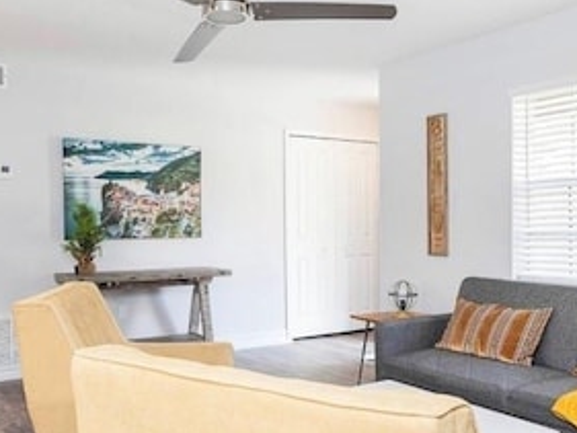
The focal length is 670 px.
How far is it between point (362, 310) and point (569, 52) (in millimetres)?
3817

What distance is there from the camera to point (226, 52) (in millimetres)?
4723

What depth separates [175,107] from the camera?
5.67 m

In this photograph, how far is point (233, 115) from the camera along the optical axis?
5.96 m

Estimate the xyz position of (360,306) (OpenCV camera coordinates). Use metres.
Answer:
(0.75, 0.93, 6.87)

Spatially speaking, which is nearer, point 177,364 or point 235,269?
point 177,364

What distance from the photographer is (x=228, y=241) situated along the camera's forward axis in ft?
19.5

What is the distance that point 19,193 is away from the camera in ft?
16.4

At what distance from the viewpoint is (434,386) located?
3.44 metres

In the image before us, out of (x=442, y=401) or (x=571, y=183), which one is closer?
(x=442, y=401)

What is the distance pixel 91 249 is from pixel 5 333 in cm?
89

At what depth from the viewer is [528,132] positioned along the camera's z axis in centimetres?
403

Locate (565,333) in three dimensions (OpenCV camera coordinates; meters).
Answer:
(1.44, 0.61, 3.44)

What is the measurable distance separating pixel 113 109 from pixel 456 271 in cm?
296

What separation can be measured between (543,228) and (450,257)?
0.71m

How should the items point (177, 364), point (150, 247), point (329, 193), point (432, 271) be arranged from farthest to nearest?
point (329, 193) → point (150, 247) → point (432, 271) → point (177, 364)

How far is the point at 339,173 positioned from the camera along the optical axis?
21.8ft

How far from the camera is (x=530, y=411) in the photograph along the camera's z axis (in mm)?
2976

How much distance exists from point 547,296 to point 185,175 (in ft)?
10.4

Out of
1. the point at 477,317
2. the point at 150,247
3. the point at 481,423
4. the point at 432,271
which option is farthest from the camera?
the point at 150,247

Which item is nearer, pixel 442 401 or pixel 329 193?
pixel 442 401

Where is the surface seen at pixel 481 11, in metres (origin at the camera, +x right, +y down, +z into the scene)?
(1.10, -1.17, 3.78)

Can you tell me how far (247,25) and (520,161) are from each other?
187cm
